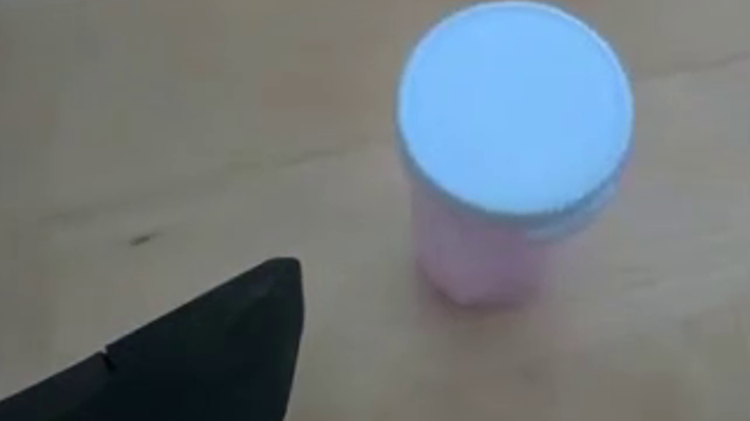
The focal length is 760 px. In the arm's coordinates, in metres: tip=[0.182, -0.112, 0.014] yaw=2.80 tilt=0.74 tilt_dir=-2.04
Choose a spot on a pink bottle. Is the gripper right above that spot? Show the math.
Pink bottle: pixel (505, 157)
Spot straight below the gripper: (525, 296)
Offset right in the picture: about -0.008 m
Offset up in the picture: about 0.008 m
Picture right, in the arm's axes = (cos(yaw), sin(yaw)) = (cos(2.80), sin(2.80)) = (-0.942, 0.335)
Picture up, in the arm's axes = (-sin(yaw), cos(yaw)) = (-0.335, -0.942)
Move = offset right * picture right + offset up * picture up = -0.008 * (-0.942, 0.335) + 0.008 * (-0.335, -0.942) = (0.005, -0.010) m
New position = tip + move = (0.182, -0.112) + (0.005, -0.010) = (0.187, -0.122) m
Distance to move = sqrt(0.005^2 + (-0.010)^2) = 0.011 m
Lined up (within 0.02 m)? 0.011 < 0.02, so yes
